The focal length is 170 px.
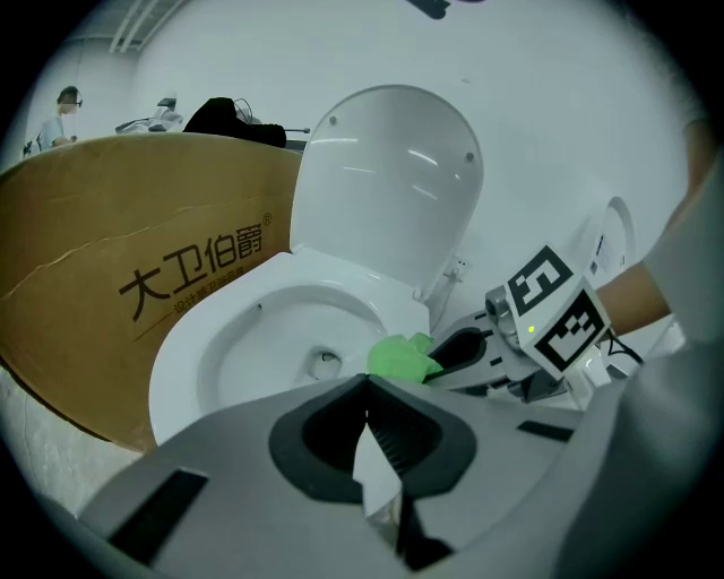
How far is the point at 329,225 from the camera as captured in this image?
0.36 metres

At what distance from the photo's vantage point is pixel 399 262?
1.162ft

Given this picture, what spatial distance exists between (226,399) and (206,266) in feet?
0.85

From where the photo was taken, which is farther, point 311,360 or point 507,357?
point 311,360

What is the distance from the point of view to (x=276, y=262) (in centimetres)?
33.6

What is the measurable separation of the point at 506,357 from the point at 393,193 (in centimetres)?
31.1

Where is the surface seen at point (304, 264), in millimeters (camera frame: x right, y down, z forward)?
(-121, -57, 353)

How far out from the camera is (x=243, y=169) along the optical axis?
10.45 inches

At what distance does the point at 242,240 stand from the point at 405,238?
1.222 ft

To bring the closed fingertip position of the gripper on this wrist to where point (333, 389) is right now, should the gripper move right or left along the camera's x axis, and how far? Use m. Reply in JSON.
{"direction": "left", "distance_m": 0.023}

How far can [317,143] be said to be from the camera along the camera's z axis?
0.925 ft

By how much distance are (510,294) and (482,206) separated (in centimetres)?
51.2

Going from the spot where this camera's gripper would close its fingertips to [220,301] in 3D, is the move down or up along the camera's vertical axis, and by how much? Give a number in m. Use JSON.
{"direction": "up", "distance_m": 0.037}

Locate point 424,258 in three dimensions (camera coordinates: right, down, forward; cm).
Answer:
(13.0, -6.6, 33.4)

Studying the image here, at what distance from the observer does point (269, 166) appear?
12.78 inches

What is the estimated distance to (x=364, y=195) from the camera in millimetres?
311

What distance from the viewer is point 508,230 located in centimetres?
46.1

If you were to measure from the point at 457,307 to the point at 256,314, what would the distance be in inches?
26.36

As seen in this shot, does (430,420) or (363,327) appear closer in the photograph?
(430,420)

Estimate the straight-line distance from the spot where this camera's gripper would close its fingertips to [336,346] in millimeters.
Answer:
355

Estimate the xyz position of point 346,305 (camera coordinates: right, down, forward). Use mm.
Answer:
(-34, 36, 390)

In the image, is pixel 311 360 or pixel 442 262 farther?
pixel 311 360

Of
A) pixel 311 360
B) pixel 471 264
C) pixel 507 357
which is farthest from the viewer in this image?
pixel 471 264

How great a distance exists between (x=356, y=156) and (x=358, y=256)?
0.21 meters

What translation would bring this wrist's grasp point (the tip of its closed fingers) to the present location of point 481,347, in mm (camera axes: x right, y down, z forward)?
(114, 5, 38)

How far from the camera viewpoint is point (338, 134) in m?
0.27

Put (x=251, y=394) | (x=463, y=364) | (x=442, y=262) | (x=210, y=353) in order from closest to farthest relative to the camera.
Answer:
(x=463, y=364), (x=210, y=353), (x=251, y=394), (x=442, y=262)
